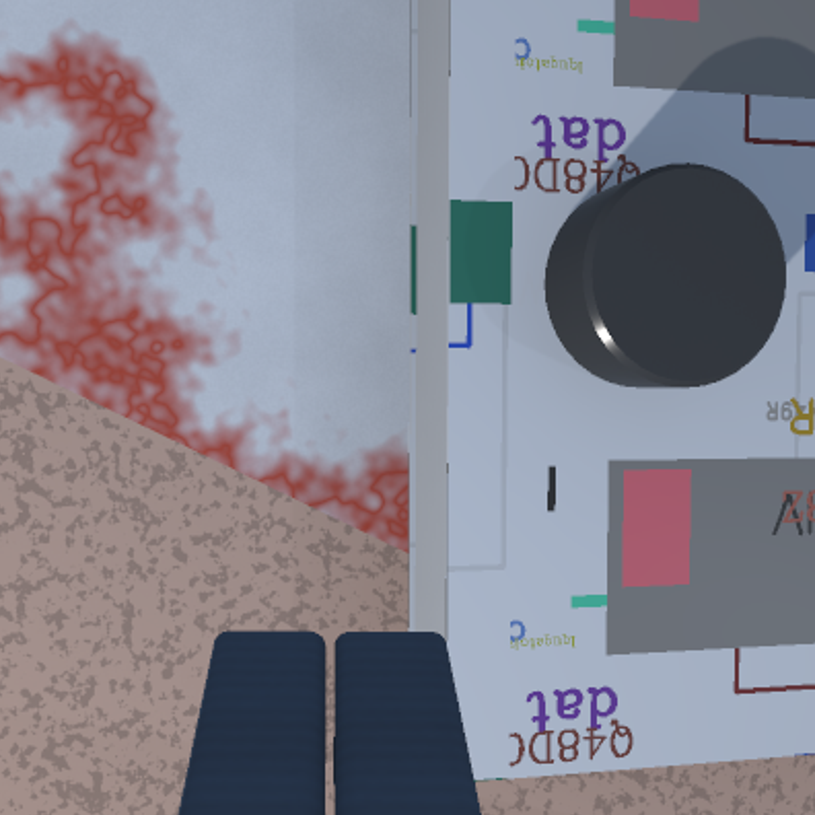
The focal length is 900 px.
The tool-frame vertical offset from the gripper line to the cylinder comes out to 1.1 cm up.
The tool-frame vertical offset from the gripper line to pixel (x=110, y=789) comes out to 11.1 cm down.
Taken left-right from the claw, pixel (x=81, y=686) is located 5.9 cm left.
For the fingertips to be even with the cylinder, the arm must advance 11.8 cm.
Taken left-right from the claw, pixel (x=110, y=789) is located 5.3 cm left.
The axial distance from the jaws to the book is 13.0 cm.
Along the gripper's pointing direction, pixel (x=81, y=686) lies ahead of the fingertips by 11.6 cm.
